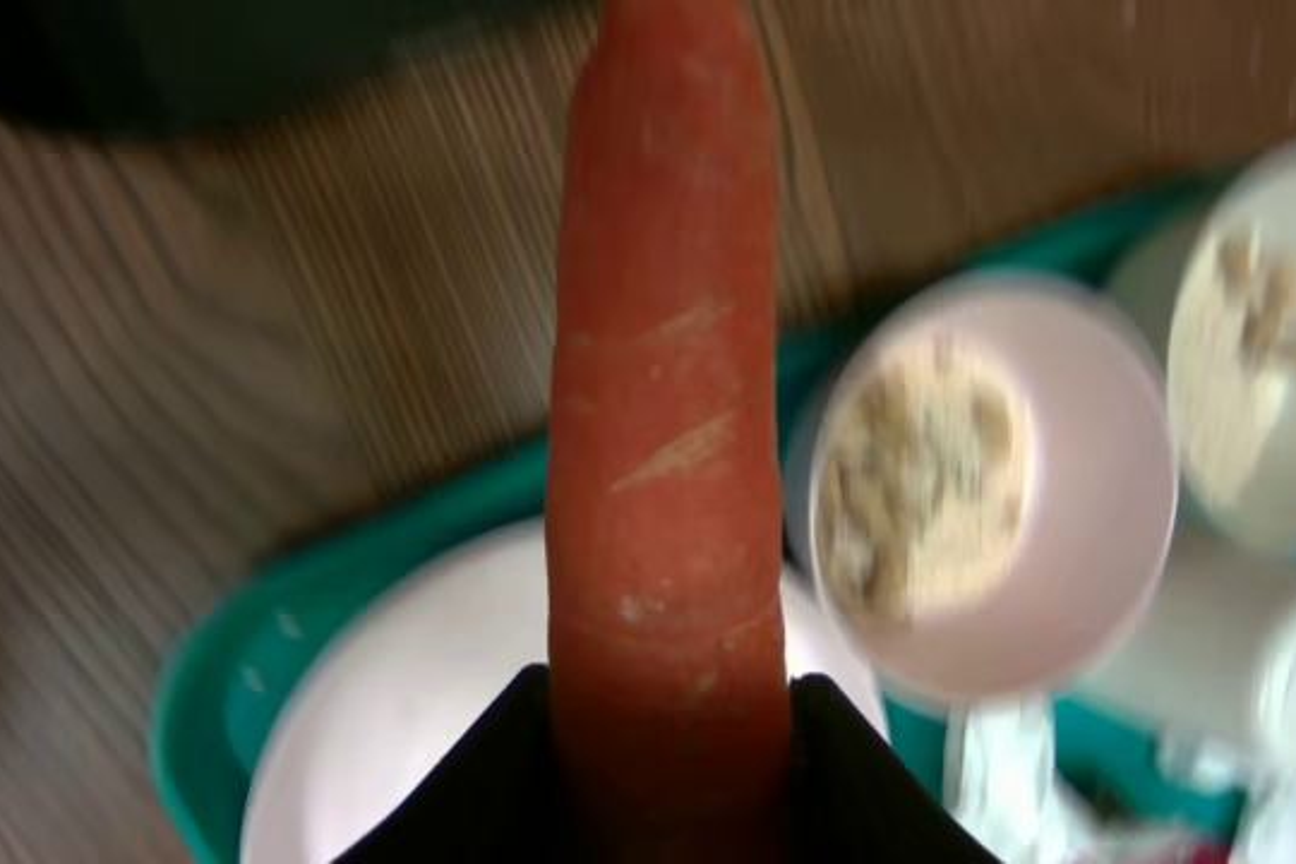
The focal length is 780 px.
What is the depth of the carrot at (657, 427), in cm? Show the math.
Actual size ≈ 2.3 cm
Opposite edges: (550, 430), (773, 425)
Size in the image = √((773 − 550)² + (430 − 425)²) = 223 px
Depth = focal length × actual size / size in the image = 780 × 2.3 / 223 = 8.0 cm
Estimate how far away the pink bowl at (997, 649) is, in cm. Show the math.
Actual size ≈ 11.7 cm
Opposite edges: (834, 616), (1152, 360)
Size in the image = √((1152 − 834)² + (616 − 360)²) = 408 px
Depth = focal length × actual size / size in the image = 780 × 11.7 / 408 = 22.4 cm
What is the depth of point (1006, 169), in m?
0.260
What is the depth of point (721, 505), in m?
0.077
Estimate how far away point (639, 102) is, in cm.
7.9
